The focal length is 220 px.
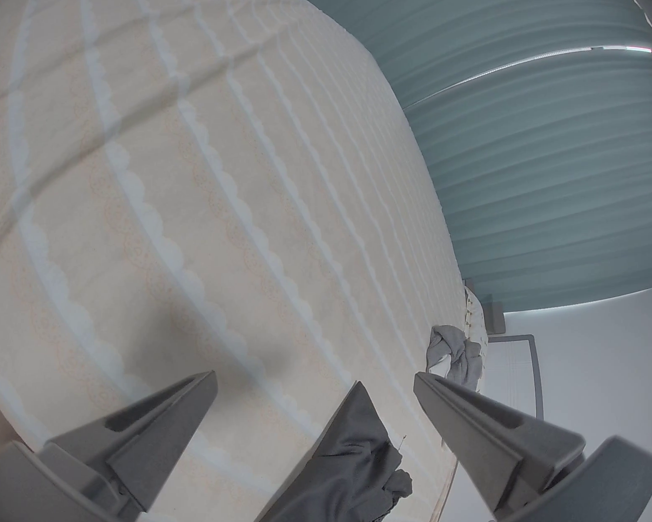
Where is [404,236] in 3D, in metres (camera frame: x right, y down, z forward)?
(0.188, -0.060, 0.503)

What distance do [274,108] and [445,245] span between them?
957mm

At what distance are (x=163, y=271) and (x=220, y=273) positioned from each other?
4.5 cm

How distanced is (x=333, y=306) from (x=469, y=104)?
5.046ft

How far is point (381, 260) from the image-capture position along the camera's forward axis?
1.235 feet

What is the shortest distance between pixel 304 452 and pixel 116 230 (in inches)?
10.36

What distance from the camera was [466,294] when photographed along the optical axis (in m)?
1.258

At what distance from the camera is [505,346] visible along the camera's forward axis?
117.0 cm

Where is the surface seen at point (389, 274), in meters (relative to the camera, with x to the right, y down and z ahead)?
(0.120, 0.024, 0.397)

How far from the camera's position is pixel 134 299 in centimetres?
10.8

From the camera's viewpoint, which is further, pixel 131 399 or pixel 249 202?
pixel 249 202

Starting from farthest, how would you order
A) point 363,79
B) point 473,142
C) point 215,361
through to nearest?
point 473,142
point 363,79
point 215,361

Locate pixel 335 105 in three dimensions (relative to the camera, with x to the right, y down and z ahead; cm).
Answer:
(2.1, -30.5, 37.4)

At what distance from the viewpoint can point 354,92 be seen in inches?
19.01

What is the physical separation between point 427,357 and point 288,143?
55.8 centimetres

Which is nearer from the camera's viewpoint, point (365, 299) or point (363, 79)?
point (365, 299)

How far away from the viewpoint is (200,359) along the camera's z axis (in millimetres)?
134

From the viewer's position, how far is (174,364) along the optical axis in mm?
118

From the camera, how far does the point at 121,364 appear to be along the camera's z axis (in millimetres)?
92

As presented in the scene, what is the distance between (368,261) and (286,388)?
0.223m

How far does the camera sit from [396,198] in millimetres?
508

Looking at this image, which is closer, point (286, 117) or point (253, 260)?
point (253, 260)

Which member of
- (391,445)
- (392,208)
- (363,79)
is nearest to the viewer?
(391,445)
